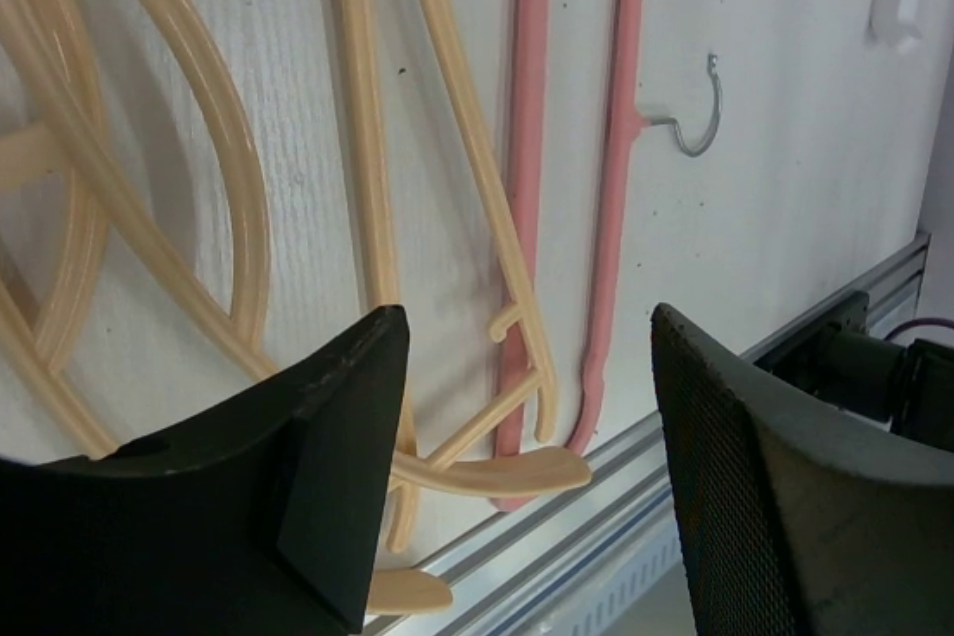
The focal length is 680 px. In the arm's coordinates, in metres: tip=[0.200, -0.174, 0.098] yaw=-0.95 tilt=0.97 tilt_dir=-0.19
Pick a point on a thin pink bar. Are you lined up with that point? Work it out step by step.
Thin pink bar: pixel (522, 121)
Going straight down, the gripper lands at: (321, 248)
Offset right in the image ≈ 0.083 m
Offset up in the image ≈ 0.033 m
Image right, in the arm's axes = (cos(yaw), sin(yaw)) = (cos(-0.95), sin(-0.95)) = (0.582, -0.813)
Image up, in the arm's axes = (-sin(yaw), cos(yaw)) = (0.813, 0.582)
Move = offset right × image right + offset up × image up = 0.083 × (0.582, -0.813) + 0.033 × (0.813, 0.582) = (0.075, -0.048) m
Goal = tip + move = (0.200, -0.174) + (0.075, -0.048) = (0.275, -0.222) m
Distance to move = √(0.075² + (-0.048)²) = 0.089 m
Lined up (within 0.02 m)? 0.089 ≥ 0.02, so no
